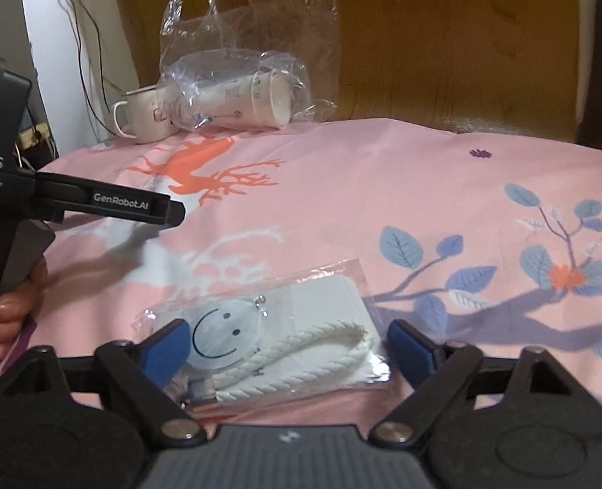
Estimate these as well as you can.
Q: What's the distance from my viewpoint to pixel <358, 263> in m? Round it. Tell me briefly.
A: The depth is 0.21 meters.
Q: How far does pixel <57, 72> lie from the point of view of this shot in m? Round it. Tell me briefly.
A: 0.56 meters from the camera.
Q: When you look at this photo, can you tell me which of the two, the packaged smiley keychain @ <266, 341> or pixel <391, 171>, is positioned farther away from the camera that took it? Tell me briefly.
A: It's pixel <391, 171>.
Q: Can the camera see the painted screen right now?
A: no
